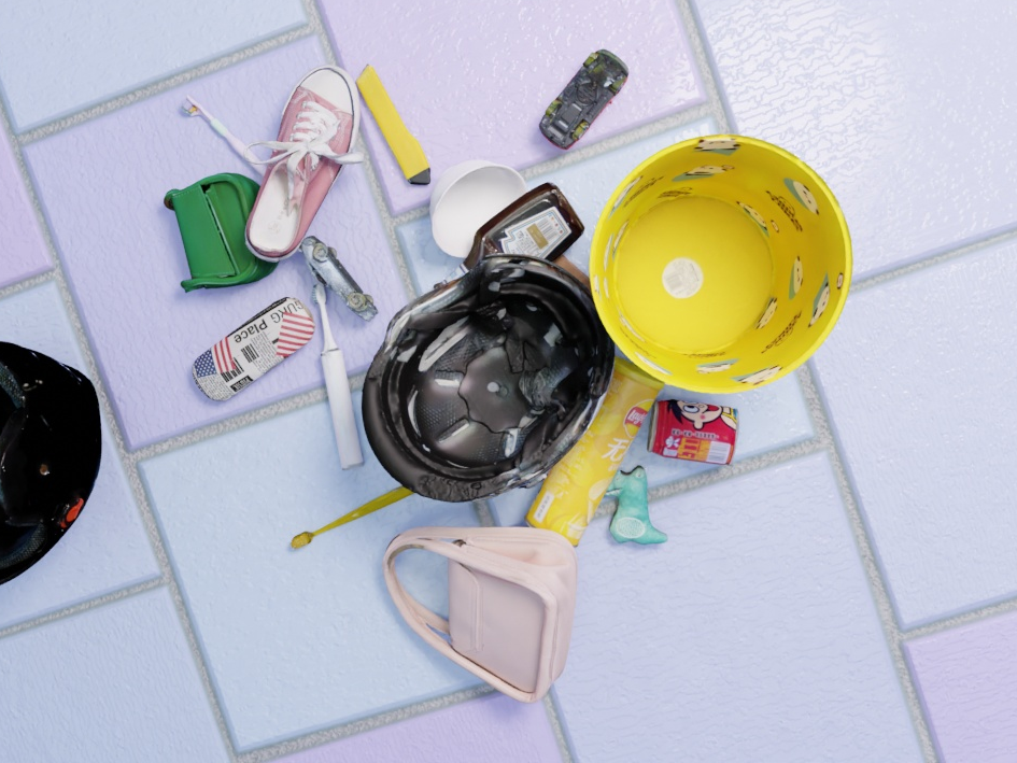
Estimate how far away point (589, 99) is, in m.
1.077
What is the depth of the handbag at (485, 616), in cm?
111.6
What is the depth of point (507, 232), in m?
1.075
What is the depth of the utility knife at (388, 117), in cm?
113.7
